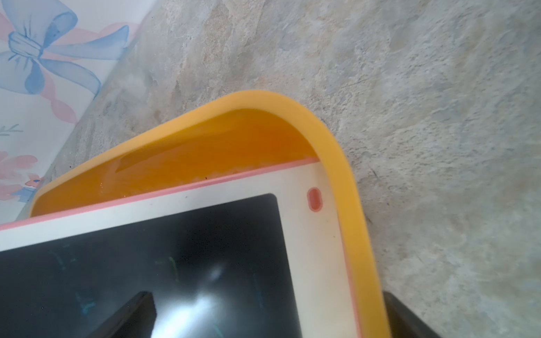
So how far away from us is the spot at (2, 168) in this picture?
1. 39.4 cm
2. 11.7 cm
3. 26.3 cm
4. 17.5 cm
1
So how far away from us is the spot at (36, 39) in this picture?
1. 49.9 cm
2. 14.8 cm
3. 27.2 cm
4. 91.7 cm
3
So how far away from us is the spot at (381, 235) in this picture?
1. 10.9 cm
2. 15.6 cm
2
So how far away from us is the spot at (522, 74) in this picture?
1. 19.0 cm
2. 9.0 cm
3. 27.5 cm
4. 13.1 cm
4
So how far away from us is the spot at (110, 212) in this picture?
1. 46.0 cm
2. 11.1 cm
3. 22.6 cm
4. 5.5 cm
2
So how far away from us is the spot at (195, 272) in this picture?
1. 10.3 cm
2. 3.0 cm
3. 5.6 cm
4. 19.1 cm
1
